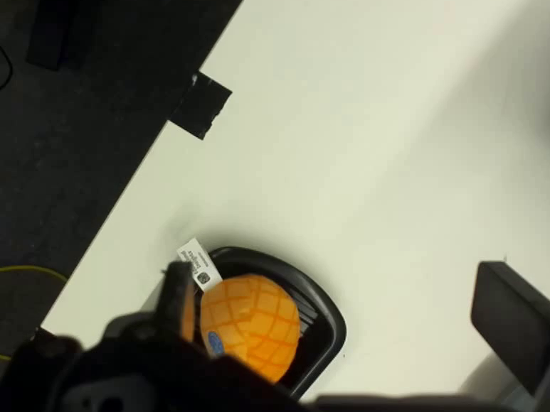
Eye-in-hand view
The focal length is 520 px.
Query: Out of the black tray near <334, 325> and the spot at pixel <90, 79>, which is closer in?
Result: The black tray near <334, 325> is closer.
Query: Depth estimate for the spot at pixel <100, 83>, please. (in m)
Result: Close to 1.222 meters.
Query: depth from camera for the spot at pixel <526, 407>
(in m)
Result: Somewhere near 0.510 meters.
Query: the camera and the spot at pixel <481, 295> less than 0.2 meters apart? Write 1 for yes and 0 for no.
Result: 1
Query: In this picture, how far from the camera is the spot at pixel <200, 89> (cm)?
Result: That's 44.0 centimeters.
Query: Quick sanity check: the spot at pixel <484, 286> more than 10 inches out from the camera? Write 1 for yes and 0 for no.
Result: 0
